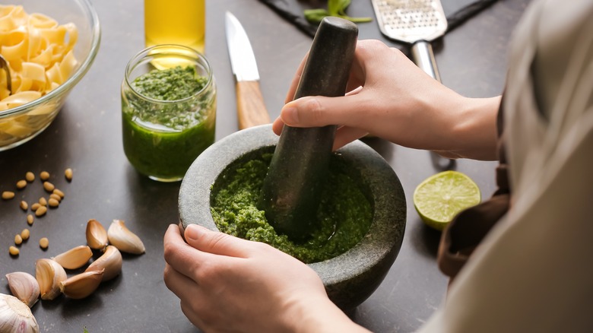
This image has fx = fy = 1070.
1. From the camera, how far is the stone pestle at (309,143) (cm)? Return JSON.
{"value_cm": 76.9}
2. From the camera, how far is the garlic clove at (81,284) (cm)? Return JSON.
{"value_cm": 79.9}
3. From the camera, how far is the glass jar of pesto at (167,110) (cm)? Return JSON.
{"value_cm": 85.2}
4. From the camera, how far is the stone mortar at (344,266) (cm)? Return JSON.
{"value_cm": 73.8}
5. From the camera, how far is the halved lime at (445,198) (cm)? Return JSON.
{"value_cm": 87.6}
